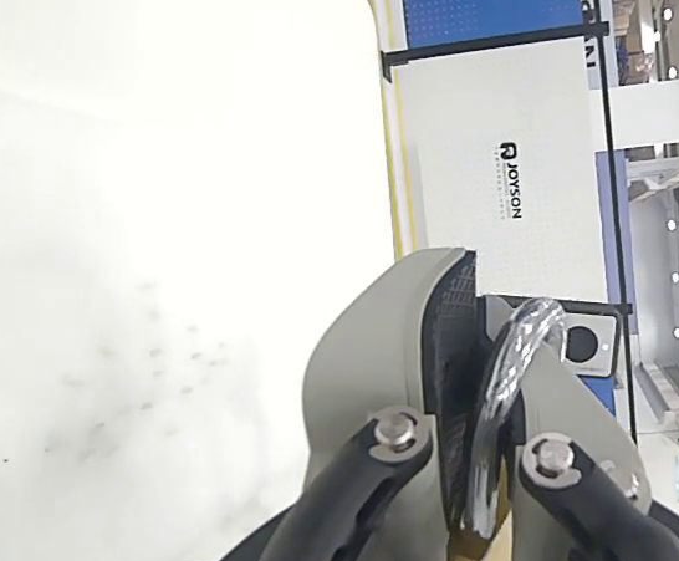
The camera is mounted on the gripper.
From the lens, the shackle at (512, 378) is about 0.109 m away.
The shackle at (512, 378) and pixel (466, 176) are 3.003 m apart.
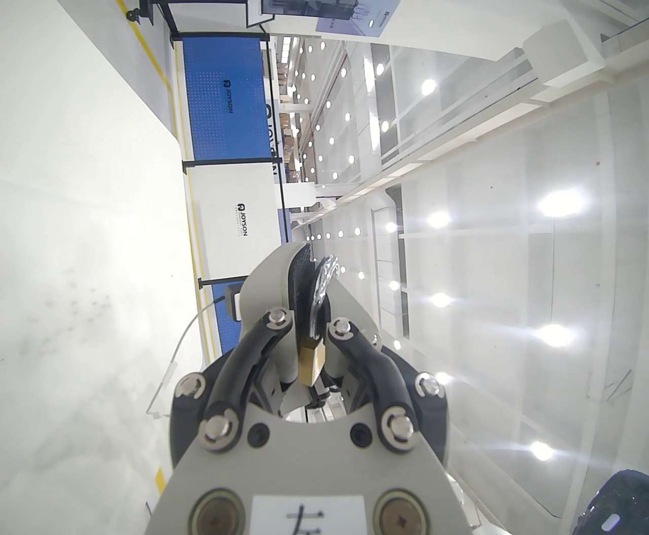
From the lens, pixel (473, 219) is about 3.550 m away.
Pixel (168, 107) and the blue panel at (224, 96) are 0.644 m apart.
